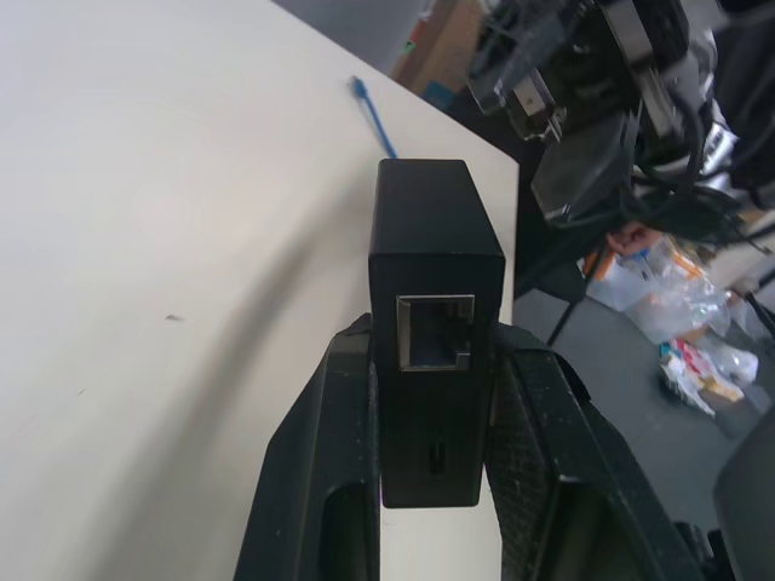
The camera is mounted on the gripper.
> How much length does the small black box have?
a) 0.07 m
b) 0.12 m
a)
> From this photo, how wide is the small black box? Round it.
0.02 m
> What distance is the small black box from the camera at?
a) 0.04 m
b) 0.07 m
b)
